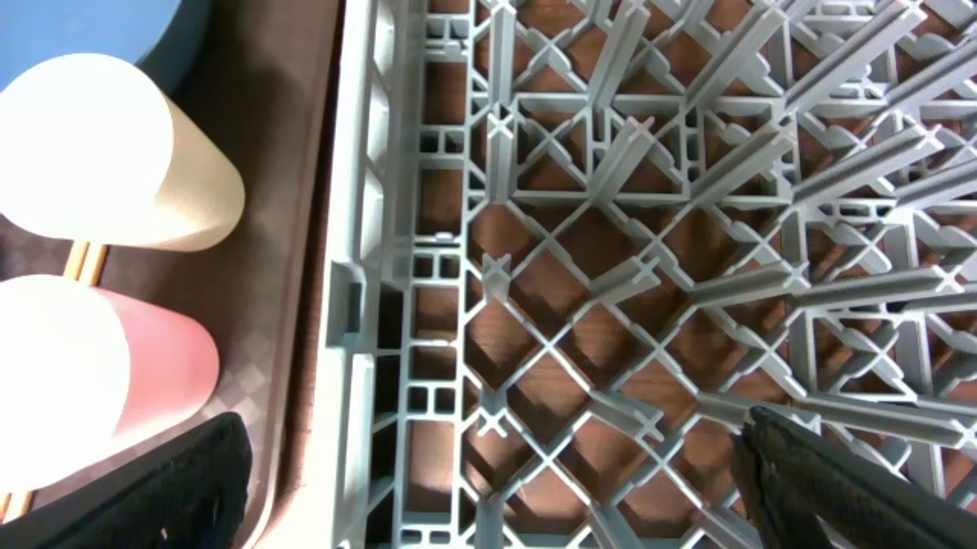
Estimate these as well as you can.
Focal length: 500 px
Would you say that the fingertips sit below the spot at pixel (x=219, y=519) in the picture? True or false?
False.
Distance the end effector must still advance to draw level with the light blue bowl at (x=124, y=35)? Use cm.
Looks like 24.7cm.
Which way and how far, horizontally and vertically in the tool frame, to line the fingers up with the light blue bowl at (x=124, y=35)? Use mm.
It's 213mm left and 78mm up.
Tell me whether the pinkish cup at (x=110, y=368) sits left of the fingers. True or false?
True
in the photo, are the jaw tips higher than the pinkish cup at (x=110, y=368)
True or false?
False.
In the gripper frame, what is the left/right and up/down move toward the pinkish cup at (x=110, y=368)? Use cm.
It's 13.4cm left and 3.3cm down.
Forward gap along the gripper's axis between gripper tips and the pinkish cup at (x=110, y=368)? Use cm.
Approximately 7.3cm.
